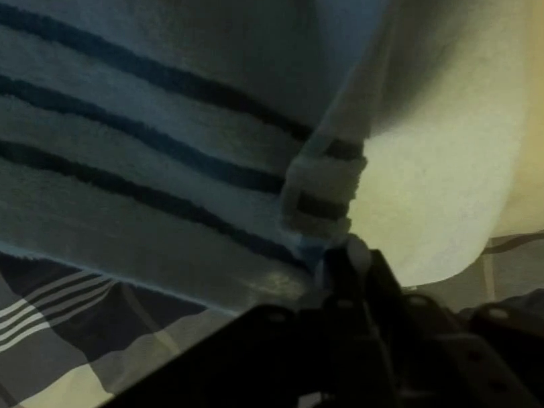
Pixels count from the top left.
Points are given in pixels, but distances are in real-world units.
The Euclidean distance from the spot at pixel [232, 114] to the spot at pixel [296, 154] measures 26 mm.
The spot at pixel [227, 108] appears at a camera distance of 163 mm.
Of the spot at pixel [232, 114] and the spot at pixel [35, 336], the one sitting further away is the spot at pixel [35, 336].
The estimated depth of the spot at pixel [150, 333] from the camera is 422 mm.
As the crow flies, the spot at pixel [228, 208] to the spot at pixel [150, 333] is 286 mm.
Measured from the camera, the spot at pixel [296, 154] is 172 mm away.
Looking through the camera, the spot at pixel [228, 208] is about 175 mm away.
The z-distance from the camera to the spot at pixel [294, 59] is 165 mm.
